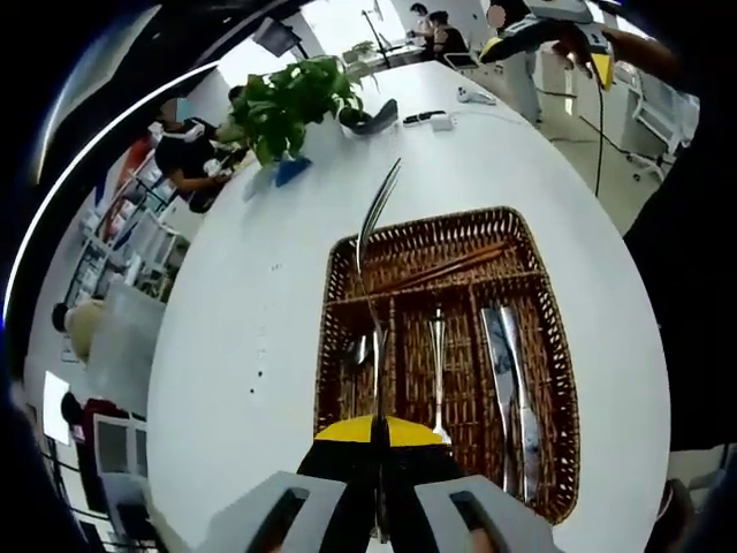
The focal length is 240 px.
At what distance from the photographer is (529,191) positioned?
0.316 meters

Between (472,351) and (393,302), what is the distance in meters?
0.101

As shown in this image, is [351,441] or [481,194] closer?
[351,441]

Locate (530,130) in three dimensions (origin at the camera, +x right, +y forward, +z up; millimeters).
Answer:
(345, 385, 389)

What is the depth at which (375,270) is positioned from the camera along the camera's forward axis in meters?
0.336

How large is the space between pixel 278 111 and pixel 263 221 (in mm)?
276

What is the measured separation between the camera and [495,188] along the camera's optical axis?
13.40 inches

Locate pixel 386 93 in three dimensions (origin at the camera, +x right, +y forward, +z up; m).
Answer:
(0.018, 0.746, 0.849)

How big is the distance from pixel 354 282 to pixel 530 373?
0.252 metres

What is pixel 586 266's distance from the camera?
0.778 feet

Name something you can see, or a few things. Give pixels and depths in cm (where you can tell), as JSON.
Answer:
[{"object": "white round bench", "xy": [242, 311], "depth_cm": 41.0}, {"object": "brown woven wicker tray", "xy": [560, 379], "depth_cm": 18.3}, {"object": "slim silver fork", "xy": [362, 249]}]

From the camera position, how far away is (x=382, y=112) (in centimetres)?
48.5

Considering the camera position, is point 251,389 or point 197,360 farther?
point 197,360

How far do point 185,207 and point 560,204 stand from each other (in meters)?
2.918

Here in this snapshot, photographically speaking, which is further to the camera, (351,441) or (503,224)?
(503,224)

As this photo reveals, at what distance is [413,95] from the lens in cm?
65.4

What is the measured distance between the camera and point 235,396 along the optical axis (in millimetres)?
330

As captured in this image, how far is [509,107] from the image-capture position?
0.455m
